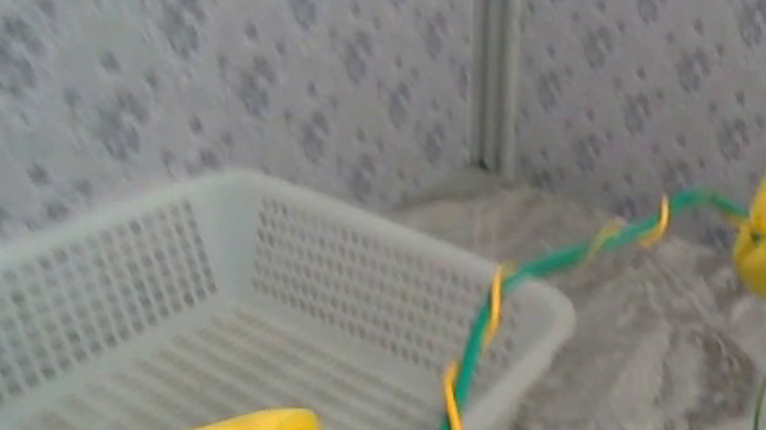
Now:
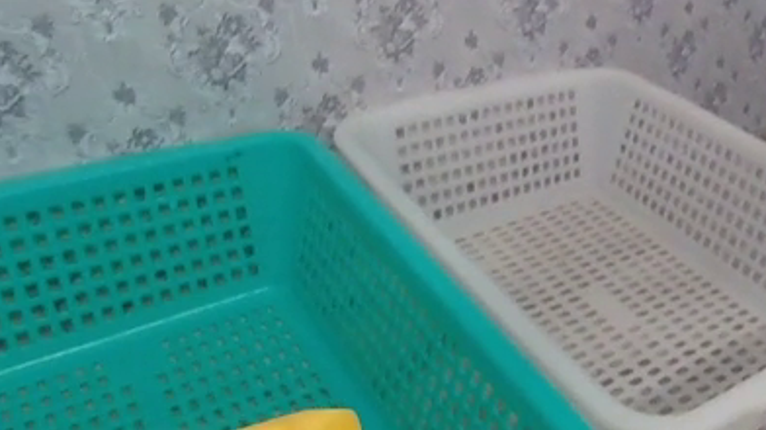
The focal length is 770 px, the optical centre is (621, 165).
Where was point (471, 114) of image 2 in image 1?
[57, 256]
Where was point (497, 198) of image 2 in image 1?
[114, 340]
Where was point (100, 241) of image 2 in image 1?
out of view
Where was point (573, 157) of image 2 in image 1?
[204, 272]
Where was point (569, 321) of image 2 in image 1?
out of view
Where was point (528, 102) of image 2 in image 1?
[132, 227]
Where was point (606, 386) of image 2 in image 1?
out of view
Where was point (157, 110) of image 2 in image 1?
out of view
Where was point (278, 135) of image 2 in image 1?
out of view
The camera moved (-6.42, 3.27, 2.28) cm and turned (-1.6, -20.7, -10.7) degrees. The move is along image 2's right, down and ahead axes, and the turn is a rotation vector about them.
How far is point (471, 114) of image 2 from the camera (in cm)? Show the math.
Match in image 1: (57, 256)
Lens distortion: too large to triangulate
Depth ≈ 58.9 cm
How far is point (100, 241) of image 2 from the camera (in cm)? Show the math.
Match in image 1: out of view, so can't triangulate
Depth ≈ 44.8 cm
